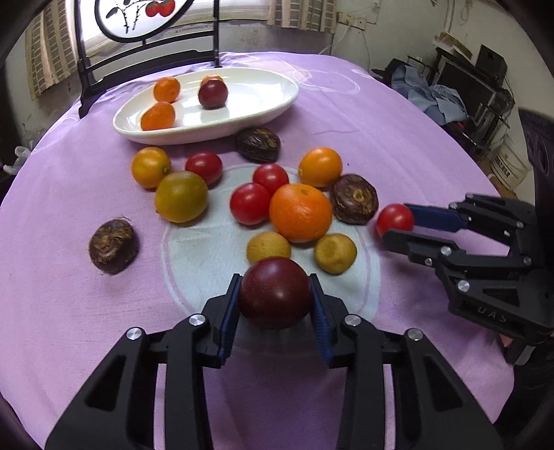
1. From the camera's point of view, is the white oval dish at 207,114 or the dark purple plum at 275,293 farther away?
Of the dark purple plum at 275,293 and the white oval dish at 207,114, the one farther from the camera is the white oval dish.
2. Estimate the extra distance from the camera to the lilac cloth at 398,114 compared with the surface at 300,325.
Along the optical axis, the lilac cloth at 398,114 lies beyond the surface at 300,325 by 19.5 centimeters.
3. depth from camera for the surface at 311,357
The distance from the camera to the surface at 311,357 is 10.5 centimeters.
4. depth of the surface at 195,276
Looking through the camera, the surface at 195,276 is about 12.9 centimeters away.
